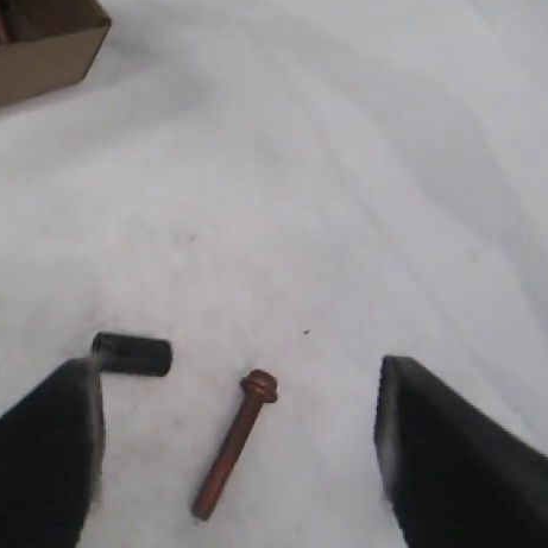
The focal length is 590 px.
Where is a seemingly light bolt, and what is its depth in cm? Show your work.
Pixel: (233, 447)
Opposite edges: (208, 519), (265, 372)
Span in pixels = sqrt((265 - 208)**2 + (519 - 372)**2) = 158 px
Physical span ~ 6.7 cm
Distance from the camera = focal length * physical span / span in pixels = 590 * 6.7 / 158 = 25.0 cm
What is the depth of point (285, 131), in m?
0.362
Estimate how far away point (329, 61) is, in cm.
41.1
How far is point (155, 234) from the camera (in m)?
0.290
